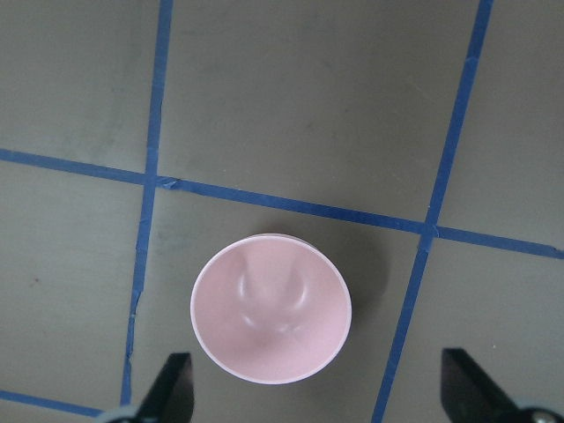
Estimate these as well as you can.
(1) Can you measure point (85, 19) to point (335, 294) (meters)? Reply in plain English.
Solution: A straight line from point (85, 19) to point (335, 294) would be 0.287 metres long.
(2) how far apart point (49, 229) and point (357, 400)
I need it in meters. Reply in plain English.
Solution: Taking depth into account, point (49, 229) and point (357, 400) are 0.314 metres apart.
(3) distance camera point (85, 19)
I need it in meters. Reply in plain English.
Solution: Point (85, 19) appears at a camera distance of 0.314 metres.
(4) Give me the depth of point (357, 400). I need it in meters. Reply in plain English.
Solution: Seen from the camera, point (357, 400) lies at a depth of 0.376 metres.
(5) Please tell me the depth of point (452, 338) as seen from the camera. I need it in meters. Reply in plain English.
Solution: From the viewpoint of this photo, point (452, 338) is 0.357 metres away.
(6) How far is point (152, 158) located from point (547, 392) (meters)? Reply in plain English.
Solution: Between point (152, 158) and point (547, 392), the distance is 0.401 metres.
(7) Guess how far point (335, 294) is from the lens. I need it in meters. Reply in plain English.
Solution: Point (335, 294) lies at roughly 0.317 metres from the camera.
